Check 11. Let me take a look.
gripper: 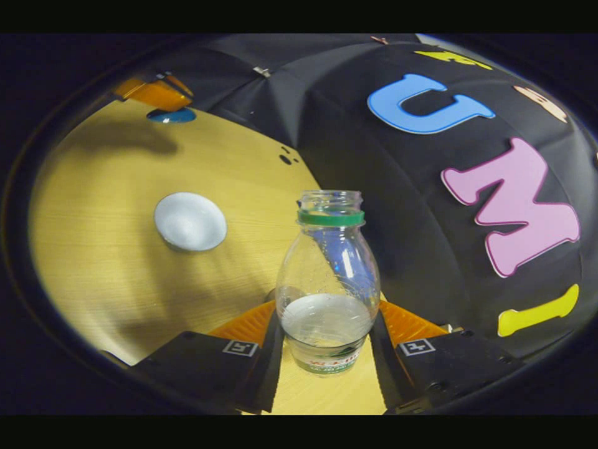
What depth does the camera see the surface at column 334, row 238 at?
roughly 9.7 centimetres
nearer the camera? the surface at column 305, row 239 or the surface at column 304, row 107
the surface at column 305, row 239
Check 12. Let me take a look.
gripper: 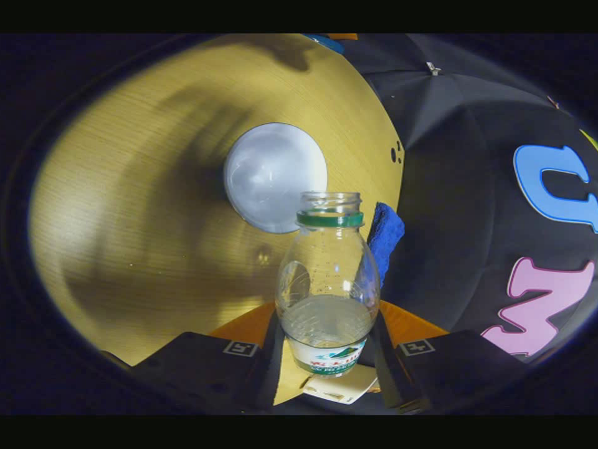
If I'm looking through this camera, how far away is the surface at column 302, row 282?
roughly 9.8 centimetres
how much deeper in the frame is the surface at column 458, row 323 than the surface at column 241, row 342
roughly 25.4 centimetres
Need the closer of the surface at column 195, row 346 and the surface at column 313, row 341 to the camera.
the surface at column 195, row 346
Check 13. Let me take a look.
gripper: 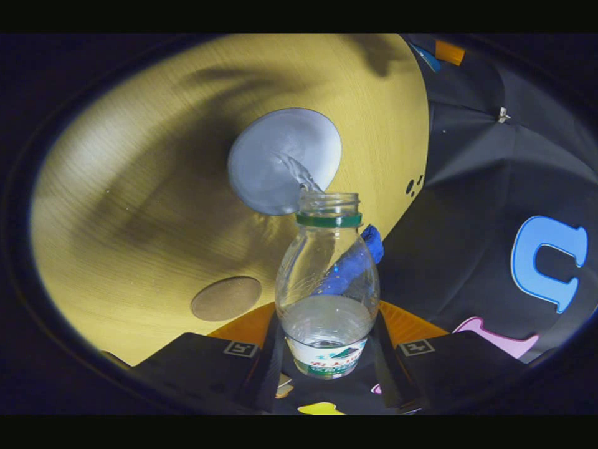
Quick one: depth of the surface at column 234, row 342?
roughly 7.6 centimetres
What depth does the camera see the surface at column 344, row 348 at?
roughly 9.2 centimetres
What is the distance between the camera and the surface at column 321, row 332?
roughly 9.3 centimetres
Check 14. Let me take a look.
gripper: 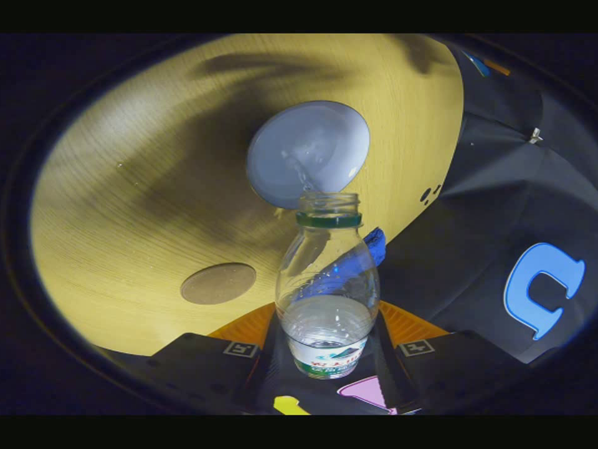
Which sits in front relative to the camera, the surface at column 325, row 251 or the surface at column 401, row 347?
the surface at column 401, row 347
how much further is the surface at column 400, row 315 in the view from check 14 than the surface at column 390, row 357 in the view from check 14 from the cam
roughly 3.5 centimetres
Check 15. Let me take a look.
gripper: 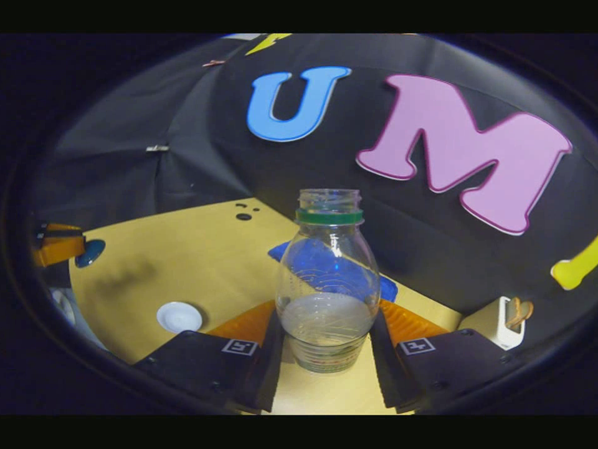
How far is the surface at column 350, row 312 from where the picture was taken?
roughly 9.2 centimetres
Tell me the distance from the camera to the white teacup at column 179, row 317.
roughly 26.0 centimetres
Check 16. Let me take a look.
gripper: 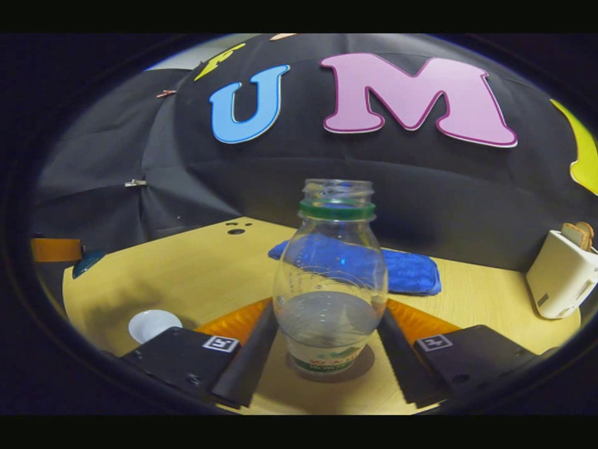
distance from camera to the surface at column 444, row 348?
roughly 5.4 centimetres
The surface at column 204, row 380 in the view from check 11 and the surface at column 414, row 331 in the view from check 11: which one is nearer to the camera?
the surface at column 204, row 380 in the view from check 11
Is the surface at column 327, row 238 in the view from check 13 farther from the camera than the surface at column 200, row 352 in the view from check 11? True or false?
true
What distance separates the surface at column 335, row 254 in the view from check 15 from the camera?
roughly 9.6 centimetres
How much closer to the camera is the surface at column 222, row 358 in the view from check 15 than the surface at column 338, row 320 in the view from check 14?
3.0 centimetres
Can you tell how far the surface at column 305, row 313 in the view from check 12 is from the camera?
roughly 9.6 centimetres
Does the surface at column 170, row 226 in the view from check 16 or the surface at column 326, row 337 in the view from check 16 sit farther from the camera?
the surface at column 170, row 226 in the view from check 16
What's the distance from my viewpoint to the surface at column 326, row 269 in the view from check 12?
roughly 9.5 centimetres
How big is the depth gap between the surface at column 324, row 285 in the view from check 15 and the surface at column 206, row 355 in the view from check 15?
roughly 3.1 centimetres
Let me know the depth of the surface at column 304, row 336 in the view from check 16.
roughly 9.7 centimetres
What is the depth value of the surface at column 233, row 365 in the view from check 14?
roughly 5.9 centimetres
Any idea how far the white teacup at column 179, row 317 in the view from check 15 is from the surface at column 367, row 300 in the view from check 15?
roughly 31.3 centimetres
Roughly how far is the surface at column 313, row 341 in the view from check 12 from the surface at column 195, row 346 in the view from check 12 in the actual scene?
roughly 6.3 centimetres
